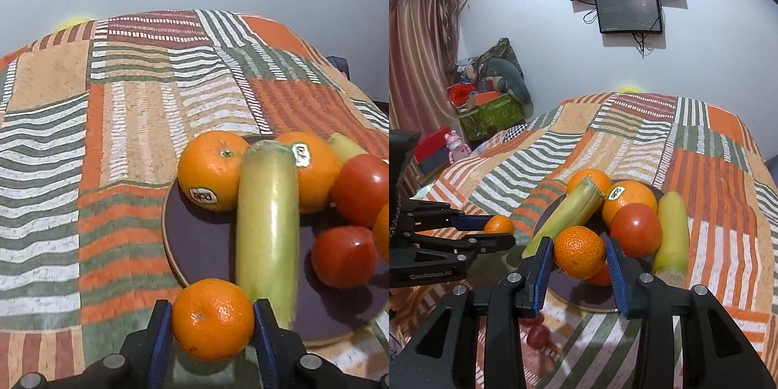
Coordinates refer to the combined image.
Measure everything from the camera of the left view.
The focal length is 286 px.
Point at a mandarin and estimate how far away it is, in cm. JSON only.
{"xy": [212, 319], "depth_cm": 10.3}
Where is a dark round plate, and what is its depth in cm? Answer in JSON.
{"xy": [209, 252], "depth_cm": 19.6}
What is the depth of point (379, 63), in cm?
144.6
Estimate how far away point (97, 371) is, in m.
0.07
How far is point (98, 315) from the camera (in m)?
0.17
